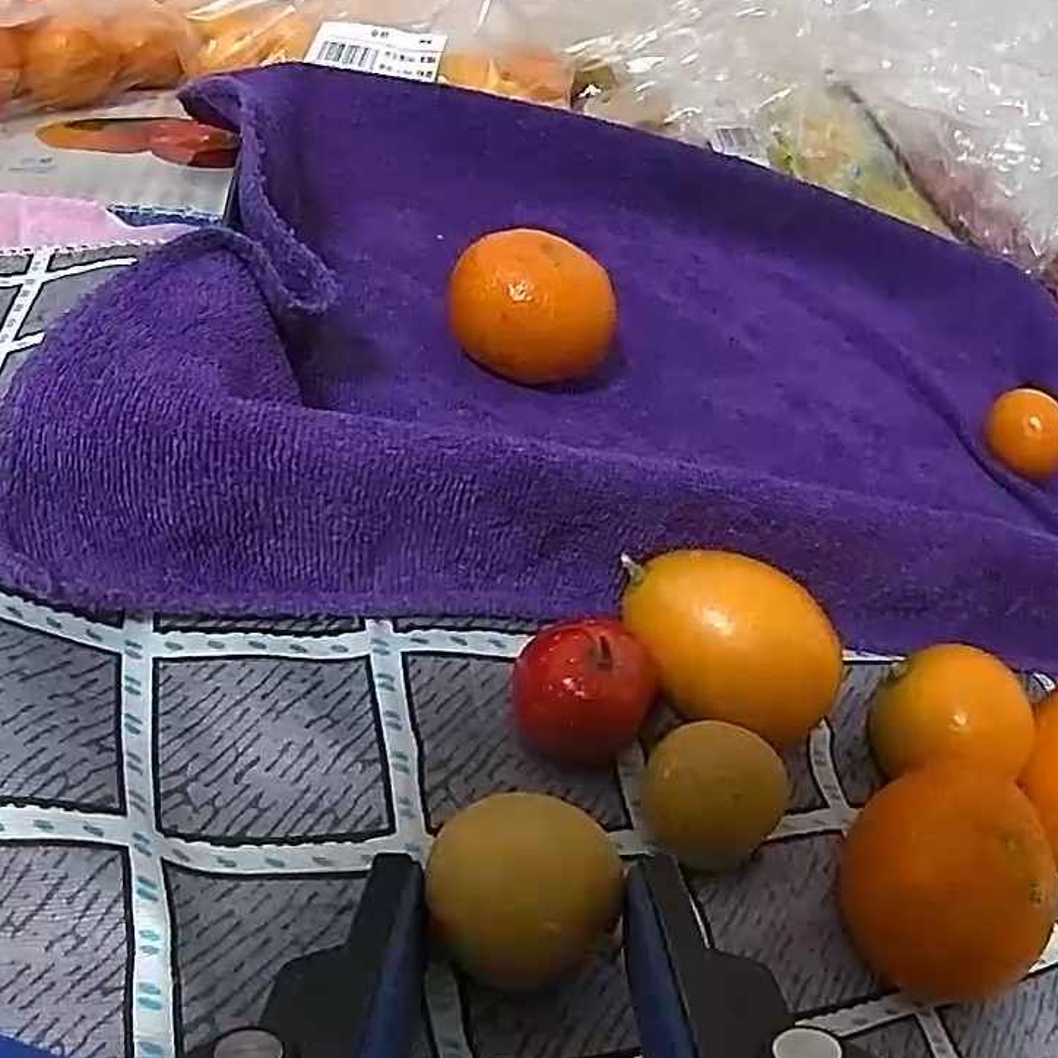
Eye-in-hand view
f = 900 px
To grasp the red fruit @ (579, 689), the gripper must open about 0.025 metres.
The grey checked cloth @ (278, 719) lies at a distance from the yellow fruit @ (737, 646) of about 0.076 metres.
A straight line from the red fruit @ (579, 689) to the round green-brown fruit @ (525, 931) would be 0.045 metres long.
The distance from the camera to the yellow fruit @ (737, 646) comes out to 0.148 metres.
